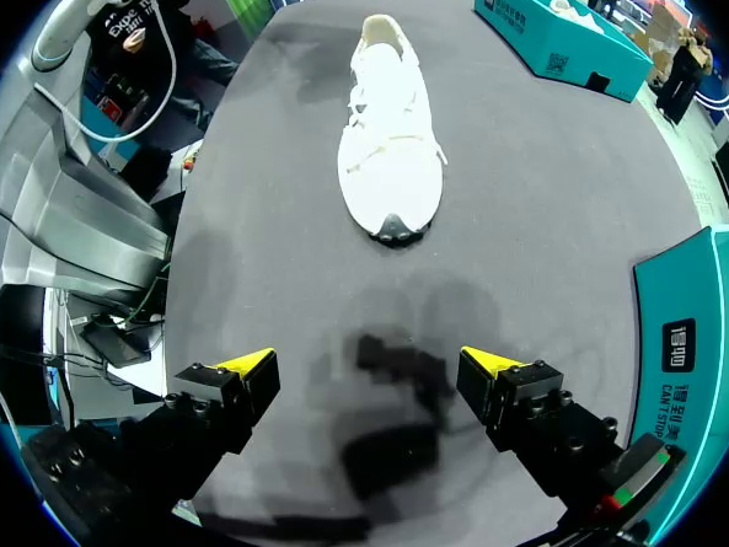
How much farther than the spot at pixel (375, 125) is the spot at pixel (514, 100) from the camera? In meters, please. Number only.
0.070
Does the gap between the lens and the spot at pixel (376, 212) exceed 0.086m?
yes
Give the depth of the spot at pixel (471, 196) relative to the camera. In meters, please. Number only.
0.254
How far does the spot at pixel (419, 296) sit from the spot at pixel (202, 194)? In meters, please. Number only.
0.338
